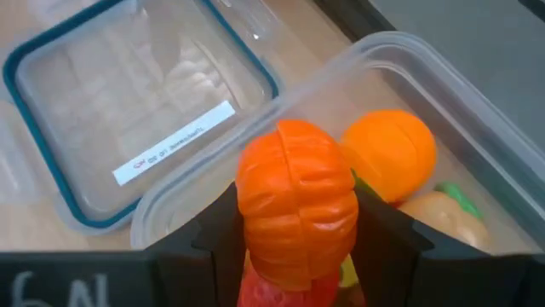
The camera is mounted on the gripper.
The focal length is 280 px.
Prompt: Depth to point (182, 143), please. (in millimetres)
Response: approx. 198 mm

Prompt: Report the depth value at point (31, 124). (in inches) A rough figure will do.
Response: approx. 8 in

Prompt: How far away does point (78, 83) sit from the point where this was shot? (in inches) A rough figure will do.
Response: approx. 8 in

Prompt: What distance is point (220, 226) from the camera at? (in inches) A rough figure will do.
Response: approx. 3 in

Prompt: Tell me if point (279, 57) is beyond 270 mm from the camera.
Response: nope

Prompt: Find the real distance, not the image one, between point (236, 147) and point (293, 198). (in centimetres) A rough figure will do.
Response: approx. 6 cm

